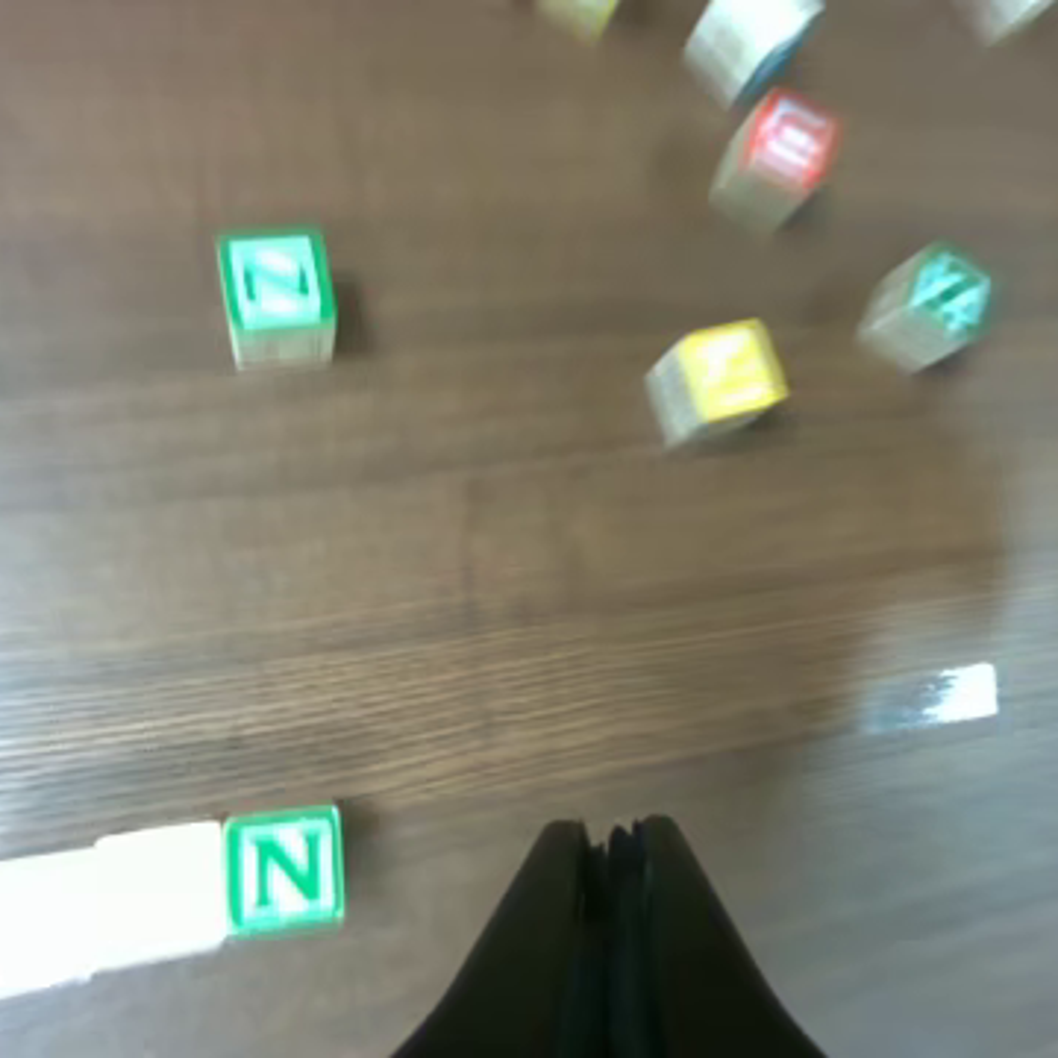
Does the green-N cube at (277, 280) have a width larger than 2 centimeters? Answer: Yes.
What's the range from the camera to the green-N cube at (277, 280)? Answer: 27.9 centimeters.
